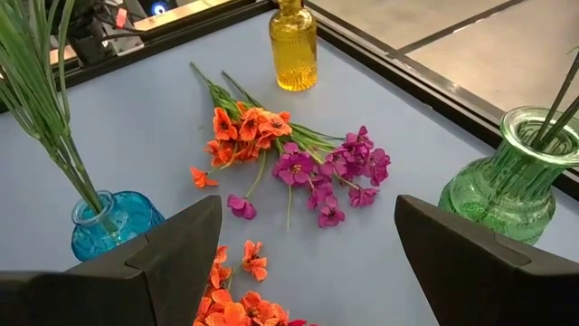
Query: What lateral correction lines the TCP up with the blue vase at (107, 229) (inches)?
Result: 6 in left
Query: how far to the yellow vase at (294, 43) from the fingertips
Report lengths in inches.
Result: Approx. 13 in
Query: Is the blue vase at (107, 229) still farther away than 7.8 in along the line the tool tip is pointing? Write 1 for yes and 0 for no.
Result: 0
